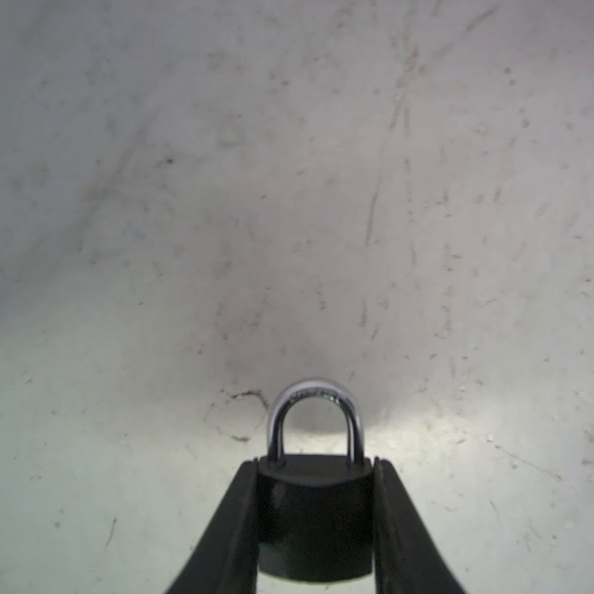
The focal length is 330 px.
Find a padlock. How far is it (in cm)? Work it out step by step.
Position in the image: (314, 489)
Opposite edges: (257, 480), (372, 480)
Size in the image = 372 - 257 = 115 px
True size: about 2.9 cm
Depth = focal length * true size / size in the image = 330 * 2.9 / 115 = 8.3 cm
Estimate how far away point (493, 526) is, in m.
0.13
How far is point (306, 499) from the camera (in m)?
0.08
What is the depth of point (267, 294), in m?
0.12
